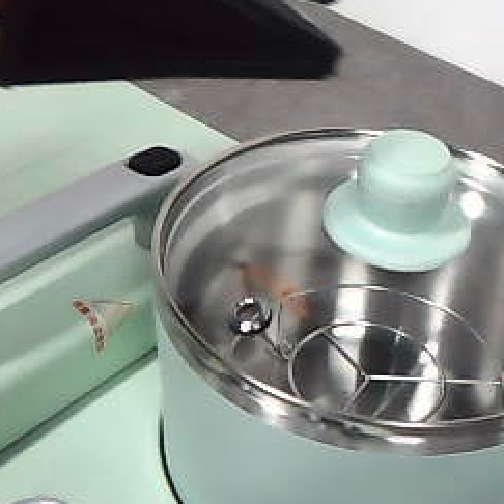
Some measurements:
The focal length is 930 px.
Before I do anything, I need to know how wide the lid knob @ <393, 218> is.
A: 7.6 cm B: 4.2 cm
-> B
